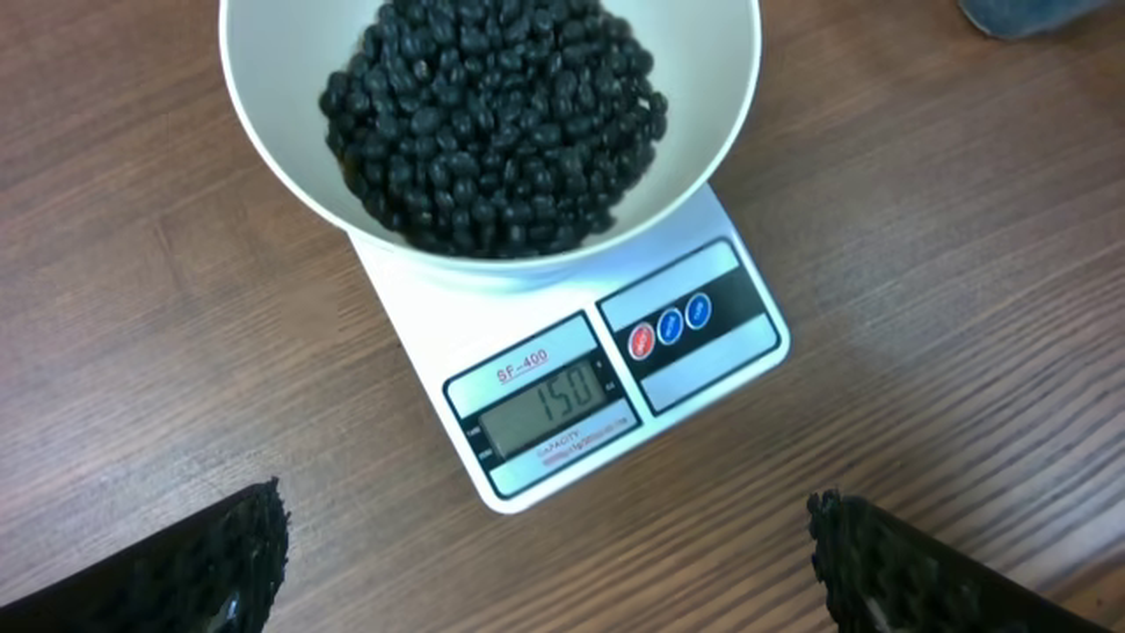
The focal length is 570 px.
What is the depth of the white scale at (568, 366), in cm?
24.9
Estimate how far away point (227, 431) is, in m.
0.25
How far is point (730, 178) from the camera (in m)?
0.28
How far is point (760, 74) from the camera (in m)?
0.30
